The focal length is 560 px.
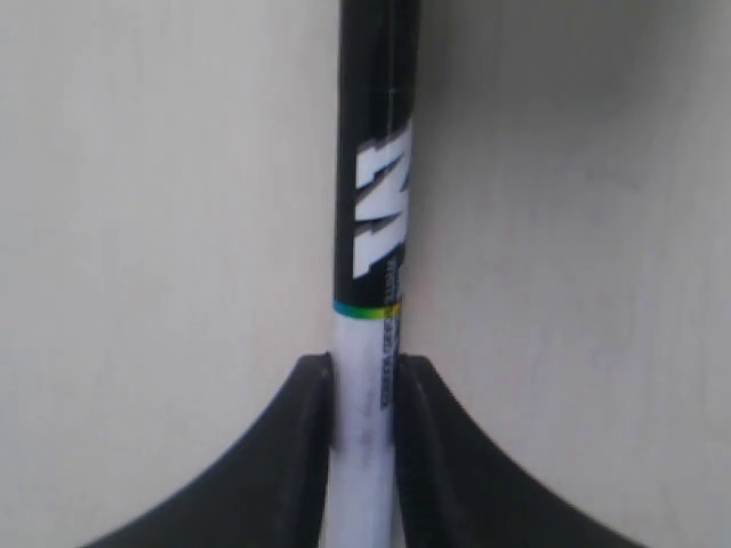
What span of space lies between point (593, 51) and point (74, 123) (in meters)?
0.119

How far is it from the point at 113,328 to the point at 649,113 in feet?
0.447

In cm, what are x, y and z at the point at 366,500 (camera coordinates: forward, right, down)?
(10.9, 0.1, 4.9)

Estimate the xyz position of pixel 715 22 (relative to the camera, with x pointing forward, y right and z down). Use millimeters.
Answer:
(104, 65, -42)

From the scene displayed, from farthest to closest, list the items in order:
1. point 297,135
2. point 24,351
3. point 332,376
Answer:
1. point 24,351
2. point 297,135
3. point 332,376

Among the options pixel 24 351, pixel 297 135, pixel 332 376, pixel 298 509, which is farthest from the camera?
pixel 24 351

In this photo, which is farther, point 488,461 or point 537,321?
point 537,321

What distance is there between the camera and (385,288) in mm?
98

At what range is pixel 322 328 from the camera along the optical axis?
0.136m

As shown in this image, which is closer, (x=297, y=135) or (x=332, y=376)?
(x=332, y=376)

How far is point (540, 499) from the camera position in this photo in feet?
0.227

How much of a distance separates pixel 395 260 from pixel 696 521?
0.308ft

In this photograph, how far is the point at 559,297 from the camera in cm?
12.2

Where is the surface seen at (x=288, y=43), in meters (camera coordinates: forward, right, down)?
(0.123, -0.016, -0.044)

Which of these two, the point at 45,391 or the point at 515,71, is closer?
the point at 515,71

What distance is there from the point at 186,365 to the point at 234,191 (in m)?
0.049

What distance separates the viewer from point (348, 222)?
9.5 centimetres

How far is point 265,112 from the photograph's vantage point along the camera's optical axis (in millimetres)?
127

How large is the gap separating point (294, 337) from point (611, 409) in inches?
2.92

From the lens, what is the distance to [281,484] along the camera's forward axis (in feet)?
0.233

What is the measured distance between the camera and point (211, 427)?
0.150 metres

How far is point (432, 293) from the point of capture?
12.8 cm
